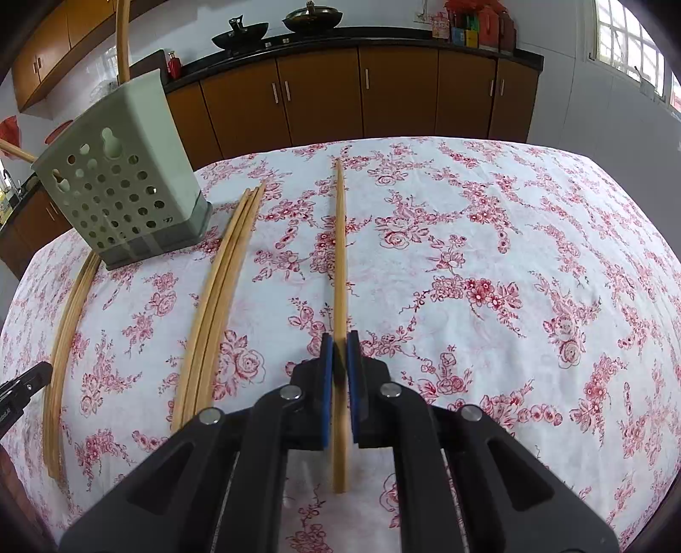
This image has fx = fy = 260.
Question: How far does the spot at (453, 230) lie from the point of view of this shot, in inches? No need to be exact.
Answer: It's 7 inches away.

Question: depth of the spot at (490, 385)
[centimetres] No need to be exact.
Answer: 11 centimetres from the camera.

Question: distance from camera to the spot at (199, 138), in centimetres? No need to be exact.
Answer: Its depth is about 108 centimetres.

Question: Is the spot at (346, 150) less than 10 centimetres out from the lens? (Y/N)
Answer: N

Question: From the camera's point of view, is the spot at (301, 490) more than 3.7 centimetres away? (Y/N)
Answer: Y

